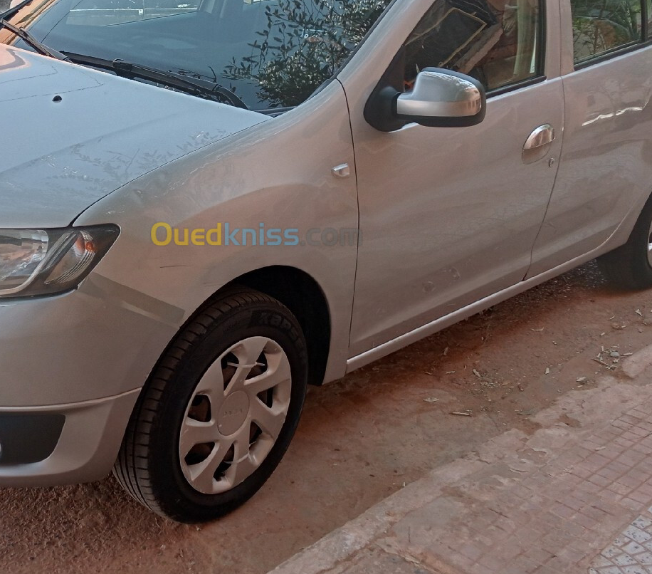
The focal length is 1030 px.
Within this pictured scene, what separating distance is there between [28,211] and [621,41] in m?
2.89

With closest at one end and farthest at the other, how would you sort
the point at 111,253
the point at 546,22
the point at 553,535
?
the point at 111,253, the point at 553,535, the point at 546,22

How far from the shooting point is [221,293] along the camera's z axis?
2888 mm

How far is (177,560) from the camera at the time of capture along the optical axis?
3.01 metres

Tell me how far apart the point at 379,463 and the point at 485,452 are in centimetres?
38

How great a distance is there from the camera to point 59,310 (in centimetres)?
250

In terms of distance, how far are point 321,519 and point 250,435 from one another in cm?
38

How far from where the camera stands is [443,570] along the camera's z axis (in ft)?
9.85

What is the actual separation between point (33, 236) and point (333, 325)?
1.11 metres

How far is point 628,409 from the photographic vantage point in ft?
13.6

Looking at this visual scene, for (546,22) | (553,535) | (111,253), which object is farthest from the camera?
(546,22)

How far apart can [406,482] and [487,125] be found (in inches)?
49.8

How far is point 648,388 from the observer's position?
4.36 m

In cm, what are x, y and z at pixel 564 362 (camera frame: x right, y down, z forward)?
(104, 33, 462)

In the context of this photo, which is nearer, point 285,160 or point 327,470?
point 285,160

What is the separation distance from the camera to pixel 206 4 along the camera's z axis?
372 cm

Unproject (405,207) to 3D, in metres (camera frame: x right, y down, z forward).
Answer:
(0.26, -0.26, 3.37)

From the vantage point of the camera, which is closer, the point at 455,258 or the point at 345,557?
the point at 345,557

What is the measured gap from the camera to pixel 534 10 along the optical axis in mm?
3916

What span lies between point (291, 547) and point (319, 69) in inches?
58.0

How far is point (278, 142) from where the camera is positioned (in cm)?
296

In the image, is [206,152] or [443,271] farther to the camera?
[443,271]

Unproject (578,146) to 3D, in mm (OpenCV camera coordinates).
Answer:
(1002, -562, 4159)
